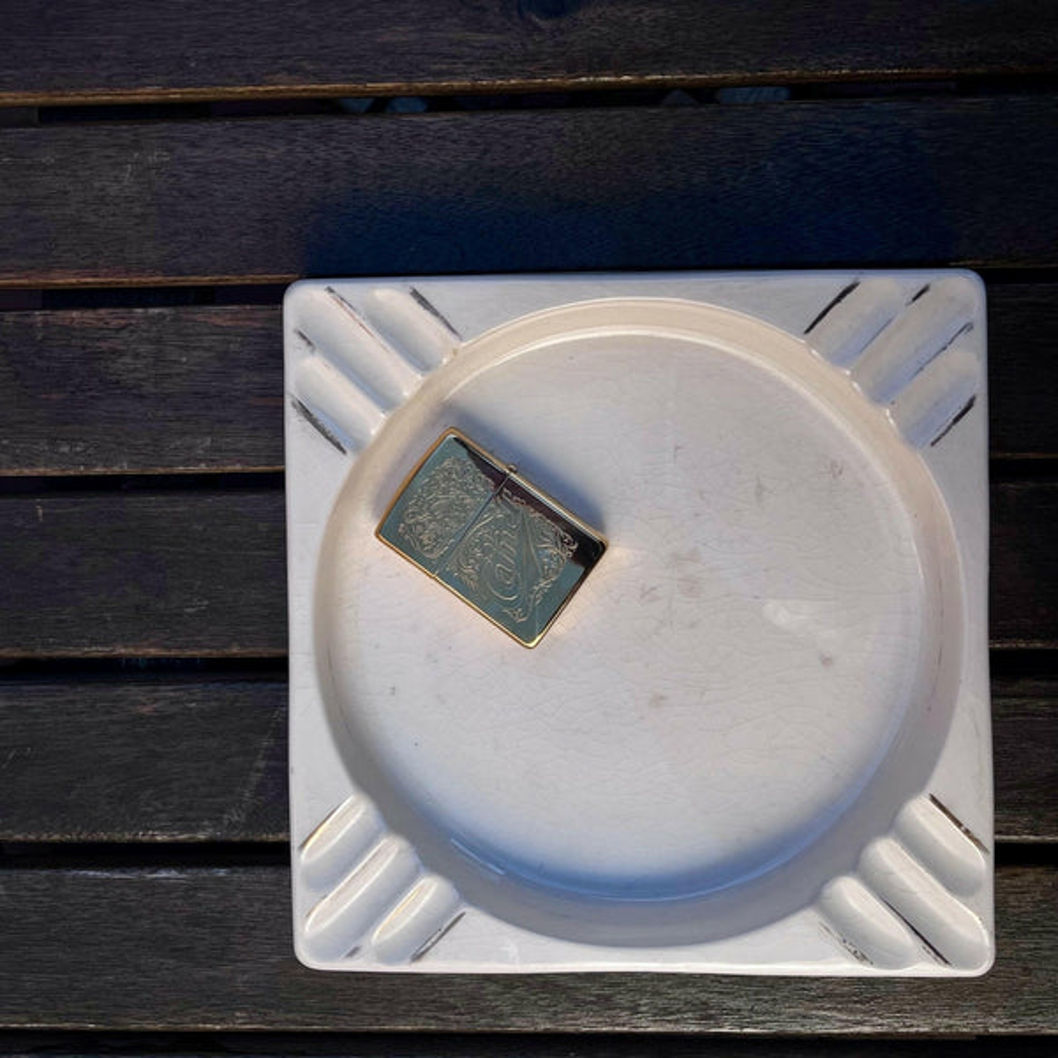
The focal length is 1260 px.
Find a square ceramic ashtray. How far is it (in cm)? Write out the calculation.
Position in the image: (639, 621)
Endpoints: (284, 325), (988, 896)
Size in pixels = √((988 - 284)² + (896 - 325)²) = 906 px
Real size ≈ 26.5 cm
Depth = focal length · real size / size in pixels = 1260 · 26.5 / 906 = 36.9 cm
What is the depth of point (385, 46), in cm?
39.5
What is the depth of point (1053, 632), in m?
0.392
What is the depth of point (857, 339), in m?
0.352
